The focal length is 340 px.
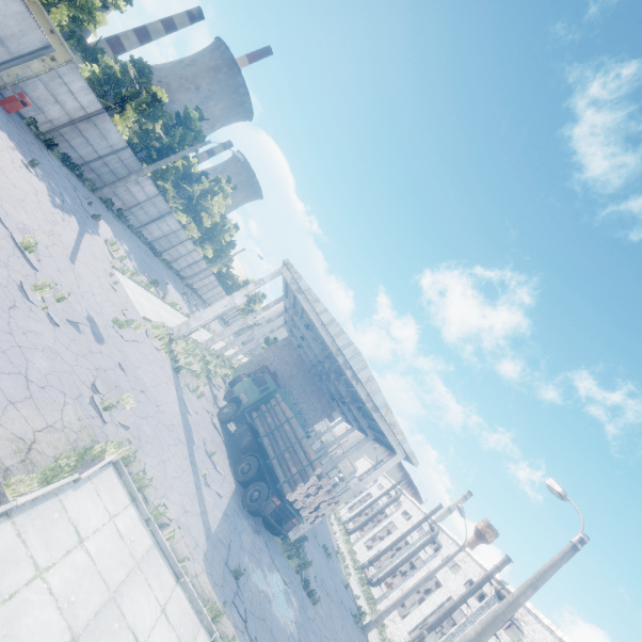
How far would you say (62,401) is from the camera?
24.6ft

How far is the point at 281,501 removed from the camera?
14680 mm

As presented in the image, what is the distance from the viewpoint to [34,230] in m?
11.4

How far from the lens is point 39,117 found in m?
18.8

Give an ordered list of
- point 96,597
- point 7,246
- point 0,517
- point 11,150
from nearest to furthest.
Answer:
point 0,517 → point 96,597 → point 7,246 → point 11,150

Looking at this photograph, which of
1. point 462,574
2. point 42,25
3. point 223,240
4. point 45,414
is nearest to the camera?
point 45,414

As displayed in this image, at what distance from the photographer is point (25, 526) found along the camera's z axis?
501cm

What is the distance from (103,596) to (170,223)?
32.9 m

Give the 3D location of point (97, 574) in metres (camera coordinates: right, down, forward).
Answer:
(-3.72, 4.22, 5.68)

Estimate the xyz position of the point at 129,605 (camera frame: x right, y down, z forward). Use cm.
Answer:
(-332, 494, 590)

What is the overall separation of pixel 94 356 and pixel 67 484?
4755 millimetres

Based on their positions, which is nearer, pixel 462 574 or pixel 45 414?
pixel 45 414

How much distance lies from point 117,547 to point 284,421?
1085cm

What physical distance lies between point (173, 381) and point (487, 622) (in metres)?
14.1

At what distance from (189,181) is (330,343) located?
22802 millimetres

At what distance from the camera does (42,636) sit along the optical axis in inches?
171

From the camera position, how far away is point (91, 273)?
1404 cm

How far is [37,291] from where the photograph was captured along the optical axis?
9.09m

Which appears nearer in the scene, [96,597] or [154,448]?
[96,597]

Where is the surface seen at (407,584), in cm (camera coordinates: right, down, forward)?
(929, 2829, 3590)

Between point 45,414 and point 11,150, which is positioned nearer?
point 45,414

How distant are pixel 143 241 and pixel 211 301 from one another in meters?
28.8

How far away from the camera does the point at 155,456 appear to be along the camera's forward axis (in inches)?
391
